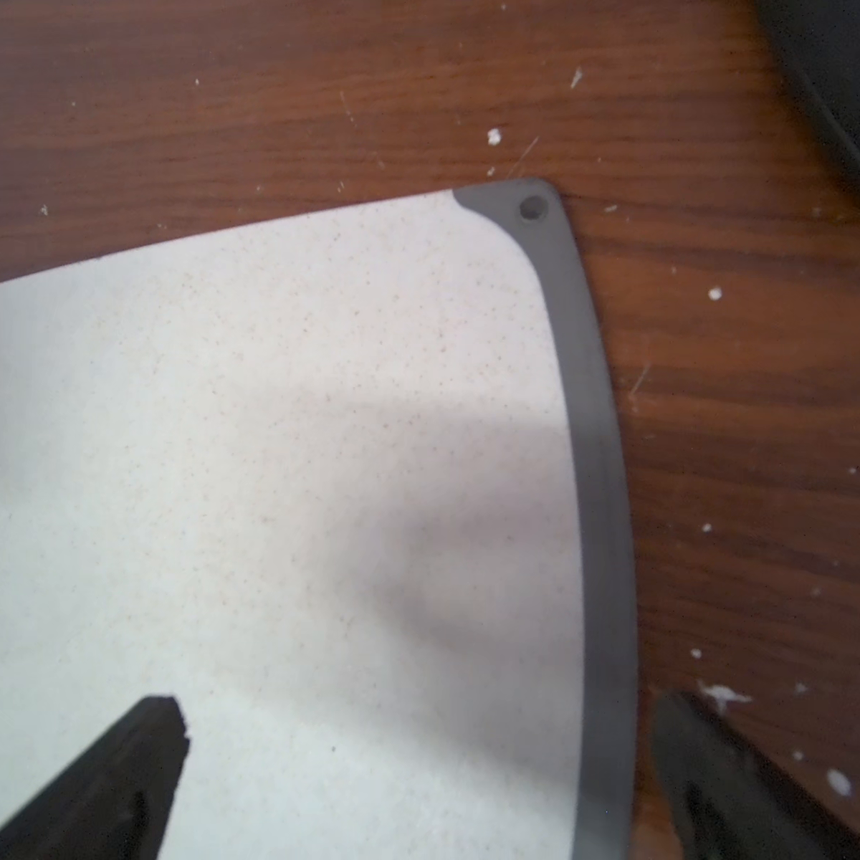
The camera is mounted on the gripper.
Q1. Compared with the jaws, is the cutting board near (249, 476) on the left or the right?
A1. left

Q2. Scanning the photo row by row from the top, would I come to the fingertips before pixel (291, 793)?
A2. yes

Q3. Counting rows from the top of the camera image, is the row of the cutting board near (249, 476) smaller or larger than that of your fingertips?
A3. smaller

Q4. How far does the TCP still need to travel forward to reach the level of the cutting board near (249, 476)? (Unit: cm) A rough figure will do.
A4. 8 cm

